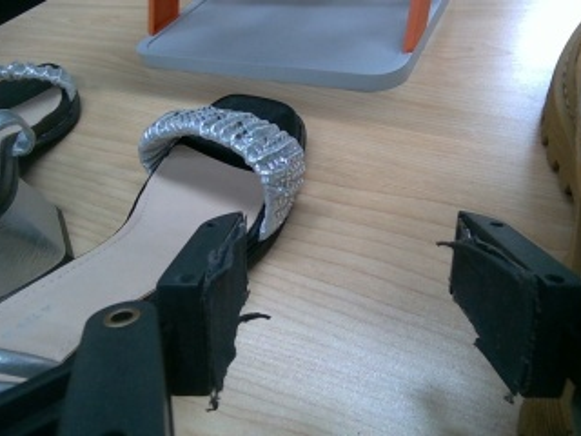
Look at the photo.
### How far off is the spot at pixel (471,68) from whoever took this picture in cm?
25.5

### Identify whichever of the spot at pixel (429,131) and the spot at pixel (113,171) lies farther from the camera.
spot at pixel (113,171)

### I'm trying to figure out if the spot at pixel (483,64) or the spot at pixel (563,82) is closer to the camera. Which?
spot at pixel (563,82)

